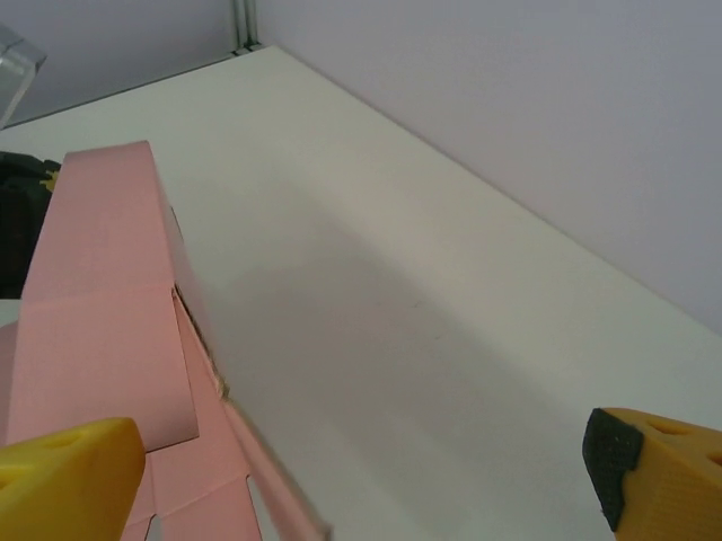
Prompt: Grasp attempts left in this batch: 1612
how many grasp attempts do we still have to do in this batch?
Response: There are 1612 grasp attempts left in this batch.

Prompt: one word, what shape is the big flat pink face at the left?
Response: Rectangular

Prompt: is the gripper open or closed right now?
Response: Open, fingers wide apart

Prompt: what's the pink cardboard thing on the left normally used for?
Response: It's a box, normally used for holding or packing items.

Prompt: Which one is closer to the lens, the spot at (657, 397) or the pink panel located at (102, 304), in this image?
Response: The pink panel located at (102, 304) is nearer the lens.

